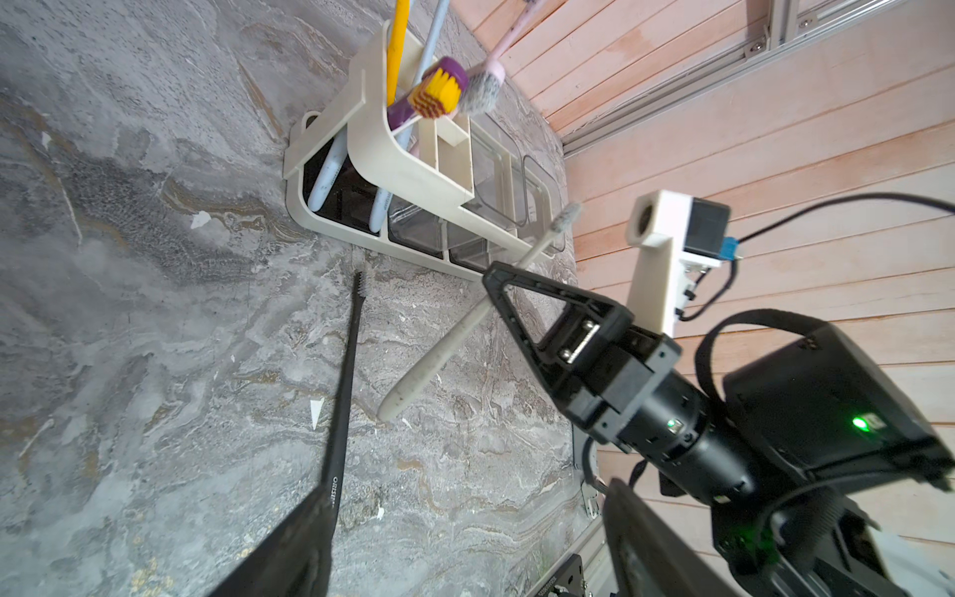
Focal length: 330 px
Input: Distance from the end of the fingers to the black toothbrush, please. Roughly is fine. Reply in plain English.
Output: The gap from the gripper tips to the black toothbrush is around 7 inches.
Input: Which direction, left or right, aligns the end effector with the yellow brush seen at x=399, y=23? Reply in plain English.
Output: To bring the tool in line with the yellow brush seen at x=399, y=23, nudge it left.
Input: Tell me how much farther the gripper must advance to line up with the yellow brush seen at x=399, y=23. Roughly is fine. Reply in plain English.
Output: The yellow brush seen at x=399, y=23 lies ahead of the gripper tips, along the gripper axis, by 5 inches.
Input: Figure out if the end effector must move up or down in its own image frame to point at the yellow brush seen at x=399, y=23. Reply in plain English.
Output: Aiming the end effector at the yellow brush seen at x=399, y=23 requires, in the camera image, a move up.
